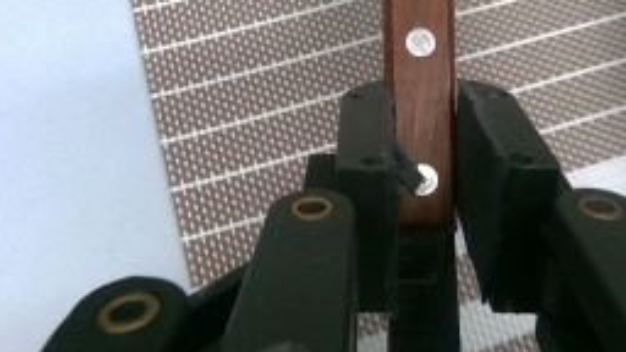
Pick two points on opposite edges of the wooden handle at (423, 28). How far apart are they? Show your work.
Real size ≈ 1.2 cm
Opposite edges: (385, 29), (453, 28)
Size in pixels = √((453 − 385)² + (29 − 28)²) = 68 px
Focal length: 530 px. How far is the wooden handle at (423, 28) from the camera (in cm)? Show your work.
Depth = focal length × real size ÷ size in pixels = 530 × 1.2 ÷ 68 = 9.4 cm
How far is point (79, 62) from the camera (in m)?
0.143
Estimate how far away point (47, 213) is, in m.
0.133
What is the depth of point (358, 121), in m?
0.090
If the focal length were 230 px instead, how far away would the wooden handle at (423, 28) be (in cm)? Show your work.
Depth = focal length × real size ÷ size in pixels = 230 × 1.2 ÷ 68 = 4.1 cm
